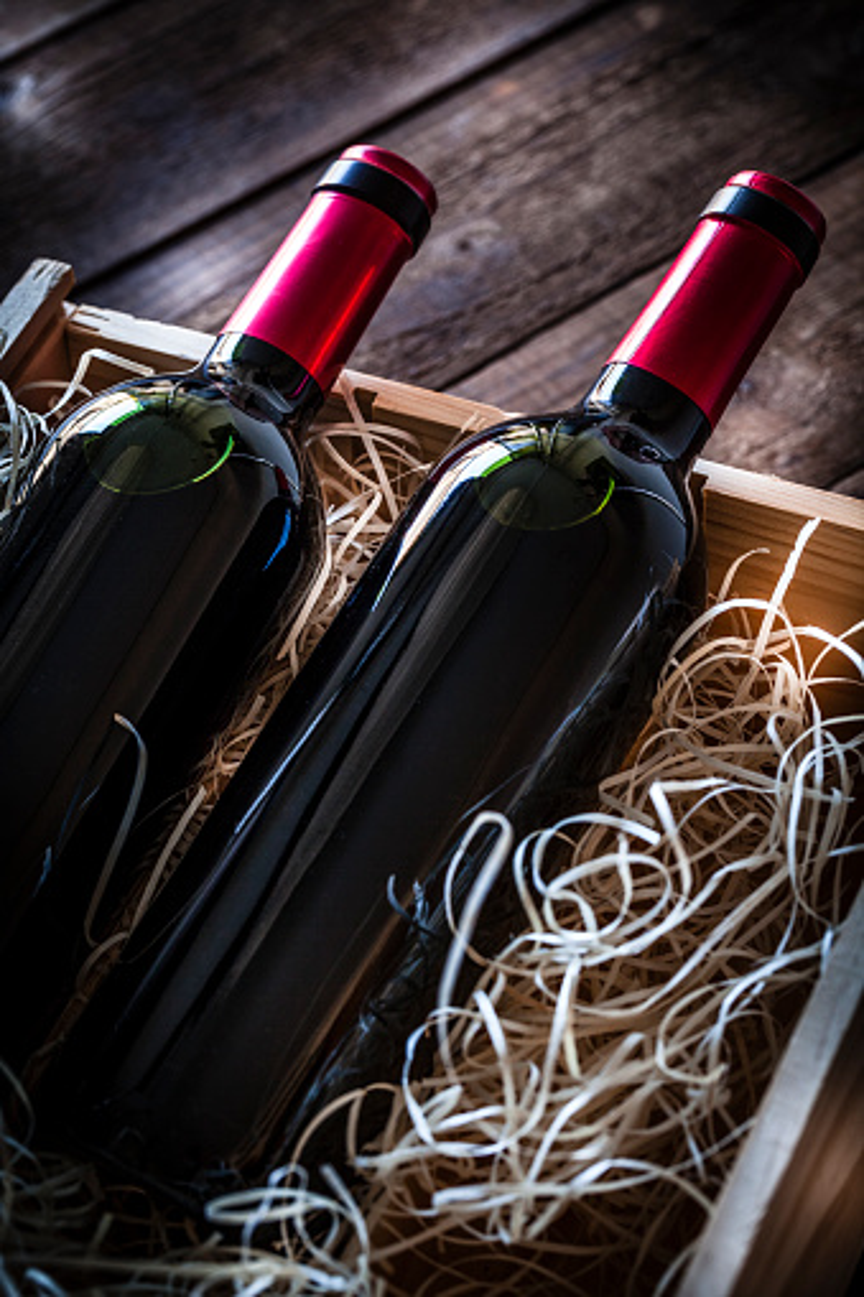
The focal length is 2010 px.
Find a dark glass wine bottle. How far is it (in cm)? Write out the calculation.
Position in the image: (429, 732)
Edge pixels: (131, 1168), (804, 197)
Apparent span = √((804 − 131)² + (1168 − 197)²) = 1181 px
Actual span ≈ 29.2 cm
Depth = focal length × actual span ÷ apparent span = 2010 × 29.2 ÷ 1181 = 49.7 cm
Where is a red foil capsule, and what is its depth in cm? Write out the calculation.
Position in the image: (727, 289)
Edge pixels: (669, 380), (791, 187)
Apparent span = √((791 − 669)² + (380 − 187)²) = 228 px
Actual span ≈ 5.9 cm
Depth = focal length × actual span ÷ apparent span = 2010 × 5.9 ÷ 228 = 52.0 cm
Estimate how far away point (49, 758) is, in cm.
50.7
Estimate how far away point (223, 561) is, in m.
0.52
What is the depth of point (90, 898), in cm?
52.3
